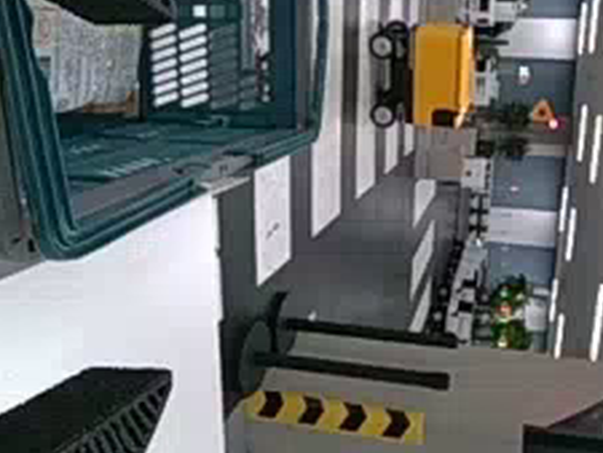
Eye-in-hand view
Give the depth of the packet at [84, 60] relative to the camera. 38.4 centimeters.
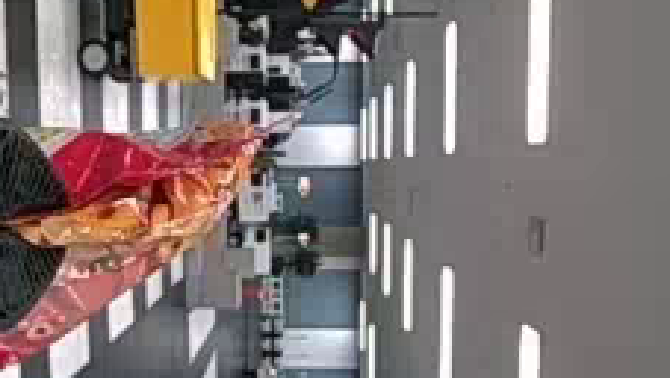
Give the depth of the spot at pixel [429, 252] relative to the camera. 739.9 centimeters.
